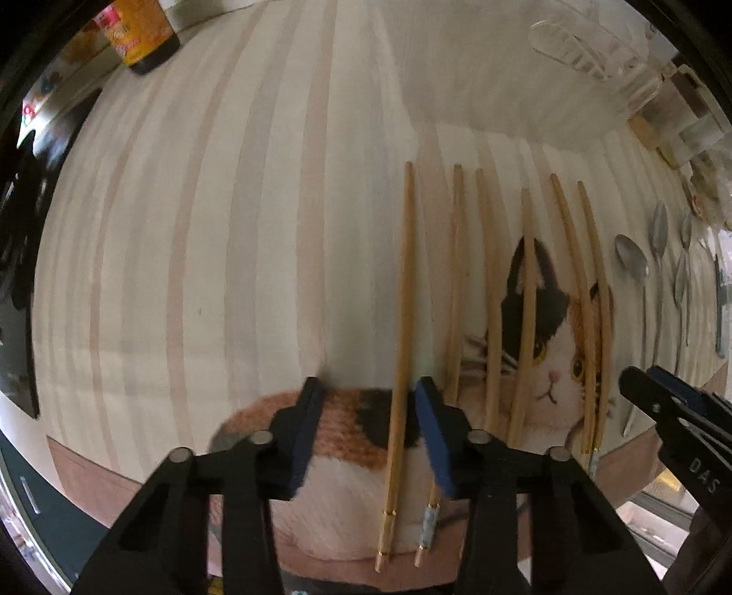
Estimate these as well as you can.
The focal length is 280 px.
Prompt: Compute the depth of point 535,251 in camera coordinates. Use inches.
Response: It's about 5.4in away.

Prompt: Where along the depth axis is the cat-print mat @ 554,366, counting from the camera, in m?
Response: Around 0.129m.

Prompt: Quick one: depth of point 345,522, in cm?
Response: Close to 11.7cm.

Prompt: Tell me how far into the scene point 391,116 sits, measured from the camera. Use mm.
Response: Looks like 145mm.

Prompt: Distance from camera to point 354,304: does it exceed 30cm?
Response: No.

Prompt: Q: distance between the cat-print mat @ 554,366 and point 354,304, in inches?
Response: Approximately 4.5in.

